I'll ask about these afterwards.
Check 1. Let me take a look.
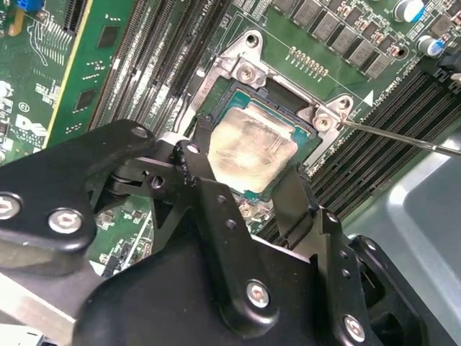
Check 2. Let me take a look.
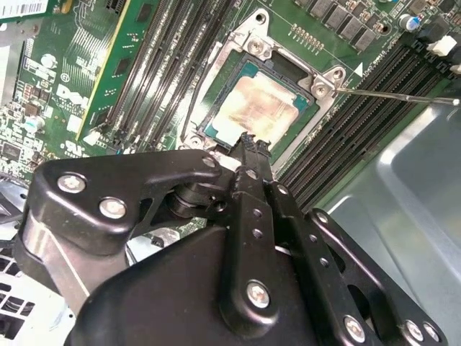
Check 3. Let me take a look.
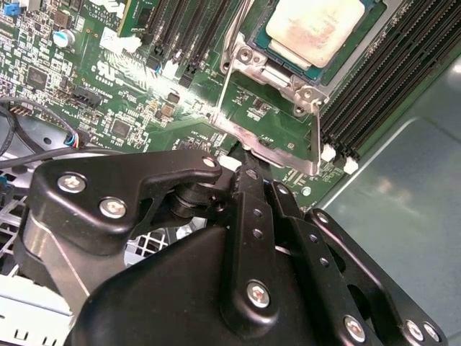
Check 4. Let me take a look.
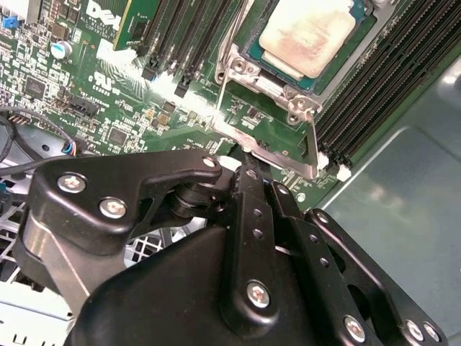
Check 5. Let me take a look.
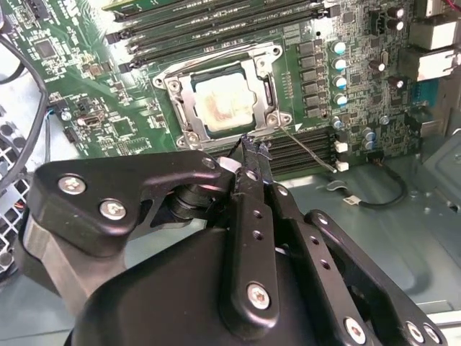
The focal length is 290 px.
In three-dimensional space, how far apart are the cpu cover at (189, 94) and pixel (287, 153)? 0.101 meters
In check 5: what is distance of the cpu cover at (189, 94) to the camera 0.225 meters
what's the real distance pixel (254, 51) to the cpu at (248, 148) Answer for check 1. 0.047 meters
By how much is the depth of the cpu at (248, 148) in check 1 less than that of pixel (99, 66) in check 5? 0.071 meters
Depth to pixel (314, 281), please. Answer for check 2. 0.076 meters
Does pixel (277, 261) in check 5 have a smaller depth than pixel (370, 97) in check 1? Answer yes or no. Yes
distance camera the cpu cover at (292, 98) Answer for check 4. 0.182 meters
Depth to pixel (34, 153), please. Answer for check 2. 0.199 meters
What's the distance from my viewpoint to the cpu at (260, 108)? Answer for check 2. 0.173 meters
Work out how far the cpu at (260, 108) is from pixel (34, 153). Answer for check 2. 0.160 meters
